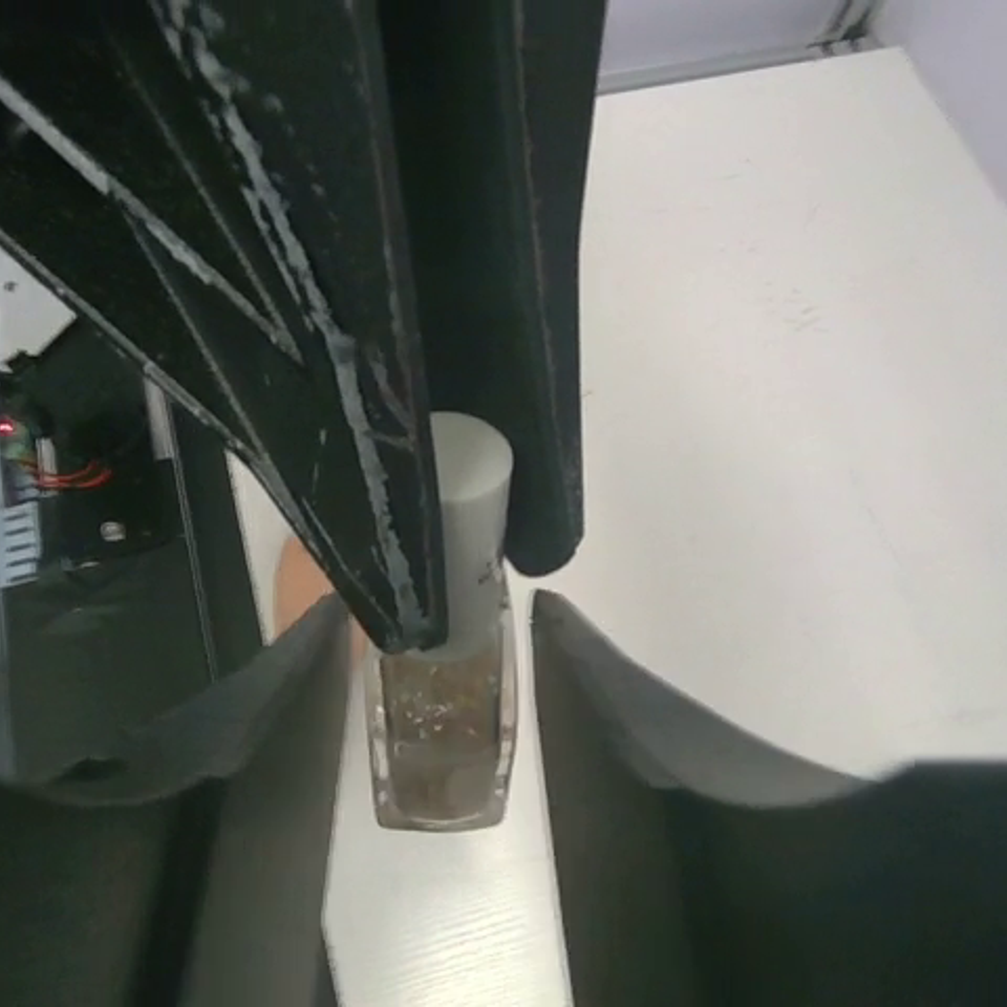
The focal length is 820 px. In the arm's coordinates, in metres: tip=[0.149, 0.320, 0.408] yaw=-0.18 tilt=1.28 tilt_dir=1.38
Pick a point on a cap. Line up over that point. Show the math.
Cap: at (473, 483)
Spot straight below the gripper: (439, 610)
Error right in the picture ≈ 0.001 m
Error up in the picture ≈ -0.005 m, after correcting for the viewing angle (in raw pixels, the point is above the landing spot)
Picture right, in the arm's axes = (cos(yaw), sin(yaw)) = (cos(-0.18), sin(-0.18)) = (0.984, -0.179)
Picture up, in the arm's axes = (-sin(yaw), cos(yaw)) = (0.179, 0.984)
Move = error right × picture right + error up × picture up = 0.001 × (0.984, -0.179) + (-0.005) × (0.179, 0.984) = (0.000, -0.005) m
New position = tip + move = (0.149, 0.320) + (0.000, -0.005) = (0.149, 0.315) m
Length of the move = √(0.000² + (-0.005)²) = 0.005 m
Lined up already (within 0.02 m)? 0.005 < 0.02, so yes
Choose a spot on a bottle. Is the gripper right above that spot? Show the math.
Bottle: at (441, 745)
Spot straight below the gripper: (439, 610)
Error right in the picture ≈ 0.000 m
Error up in the picture ≈ -0.026 m
Picture right, in the arm's axes = (cos(yaw), sin(yaw)) = (cos(-0.18), sin(-0.18)) = (0.984, -0.179)
Picture up, in the arm's axes = (-sin(yaw), cos(yaw)) = (0.179, 0.984)
Move = error right × picture right + error up × picture up = 0.000 × (0.984, -0.179) + (-0.026) × (0.179, 0.984) = (-0.005, -0.026) m
New position = tip + move = (0.149, 0.320) + (-0.005, -0.026) = (0.144, 0.294) m
Length of the move = √((-0.005)² + (-0.026)²) = 0.026 m
Lined up (within 0.02 m)? 0.026 ≥ 0.02, so no
